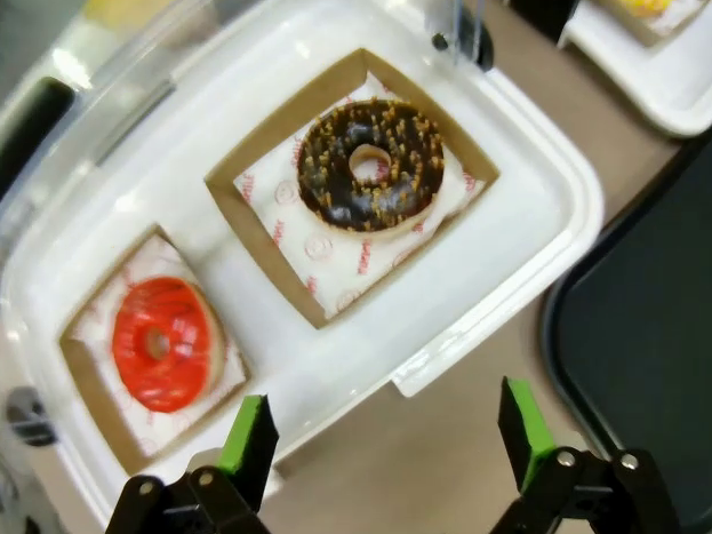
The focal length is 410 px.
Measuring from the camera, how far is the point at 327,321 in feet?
0.808

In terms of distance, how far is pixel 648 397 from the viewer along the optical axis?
225 mm

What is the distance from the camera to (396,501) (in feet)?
0.814

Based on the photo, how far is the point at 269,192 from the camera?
286 millimetres

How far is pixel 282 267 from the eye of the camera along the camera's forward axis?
0.875ft

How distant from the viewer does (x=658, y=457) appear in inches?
8.53

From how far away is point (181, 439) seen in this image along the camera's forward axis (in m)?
0.271

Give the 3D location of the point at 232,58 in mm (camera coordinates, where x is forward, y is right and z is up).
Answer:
(309, -103, 176)

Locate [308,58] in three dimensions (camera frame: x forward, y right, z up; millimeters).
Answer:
(300, -38, 165)

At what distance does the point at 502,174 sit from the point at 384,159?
0.259 feet

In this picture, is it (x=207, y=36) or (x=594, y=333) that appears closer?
(x=594, y=333)

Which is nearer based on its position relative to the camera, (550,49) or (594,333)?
(594,333)

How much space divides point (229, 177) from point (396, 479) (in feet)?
0.772

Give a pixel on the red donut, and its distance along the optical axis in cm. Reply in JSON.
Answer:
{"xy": [161, 343], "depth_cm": 26.1}

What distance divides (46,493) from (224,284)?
1.086 feet

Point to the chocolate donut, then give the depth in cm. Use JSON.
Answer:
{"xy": [372, 164], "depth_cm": 26.1}

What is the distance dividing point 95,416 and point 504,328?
0.308 metres

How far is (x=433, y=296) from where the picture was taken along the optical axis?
0.257 m
